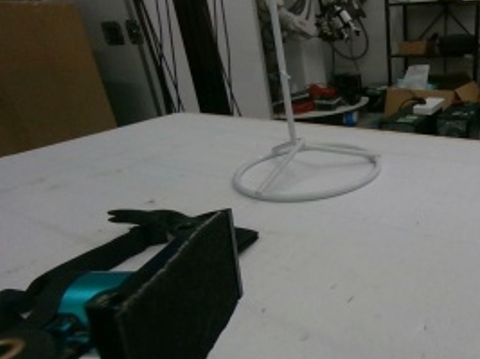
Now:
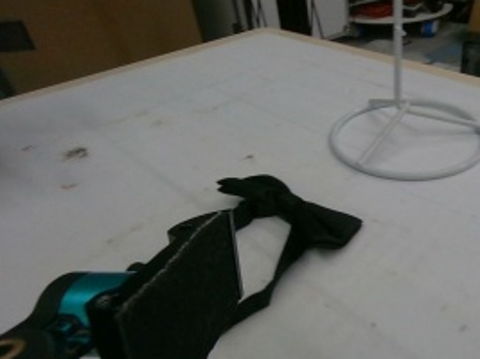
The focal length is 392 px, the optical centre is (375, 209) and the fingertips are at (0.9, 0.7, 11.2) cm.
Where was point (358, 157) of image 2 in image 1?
[257, 187]
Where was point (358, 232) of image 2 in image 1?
[255, 242]
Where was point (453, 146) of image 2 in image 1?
[349, 173]
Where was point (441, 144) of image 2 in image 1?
[337, 173]
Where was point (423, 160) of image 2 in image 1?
[320, 185]
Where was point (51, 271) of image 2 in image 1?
out of view
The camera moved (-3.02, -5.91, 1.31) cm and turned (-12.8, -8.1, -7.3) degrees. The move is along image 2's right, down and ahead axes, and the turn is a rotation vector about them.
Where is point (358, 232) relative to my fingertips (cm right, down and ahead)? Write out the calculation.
Same point in image 1: (255, 242)
Lens distortion: small
With the camera's turn undone = (255, 242) rotated by (12.8, 8.1, 7.3) degrees = (315, 143)
Disparity in y = 143 - 232 = -89 px
Pixels from centre = 143 - 209 = -66 px
Depth = (focal length · move down - pixels from centre · move ahead) / disparity = (392 · (-5.91) - (-66) · 1.31) / (-89) = (-2316.72 - (-86.46)) / (-89) = -2230.26 / (-89) = 25.1 cm
Right of the camera = (x - centre x) · depth / focal length = (358 - 375) · 25.1 / 392 = -1.1 cm
Down from the camera = (y - centre y) · depth / focal length = (232 - 209) · 25.1 / 392 = 1.5 cm
Offset = (right, down, depth) - fingertips = (-1.1, 1.5, 25.1) - (0.9, 0.7, 11.2) = (-2.0, 0.8, 13.9) cm
Between the fingers? no
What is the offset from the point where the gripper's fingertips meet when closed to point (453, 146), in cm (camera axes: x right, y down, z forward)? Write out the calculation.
Same point in image 1: (349, 173)
Lens distortion: small
With the camera's turn undone = (349, 173) rotated by (12.8, 8.1, 7.3) degrees = (416, 82)
Disparity in y = 82 - 146 = -64 px
Pixels from centre = 82 - 209 = -127 px
Depth = (focal length · move down - pixels from centre · move ahead) / disparity = (392 · (-5.91) - (-127) · 1.31) / (-64) = (-2316.72 - (-166.37)) / (-64) = -2150.35 / (-64) = 33.6 cm
Right of the camera = (x - centre x) · depth / focal length = (453 - 375) · 33.6 / 392 = 6.7 cm
Down from the camera = (y - centre y) · depth / focal length = (146 - 209) · 33.6 / 392 = -5.4 cm
Offset = (right, down, depth) - fingertips = (6.7, -5.4, 33.6) - (0.9, 0.7, 11.2) = (5.8, -6.1, 22.4) cm
Between the fingers? no
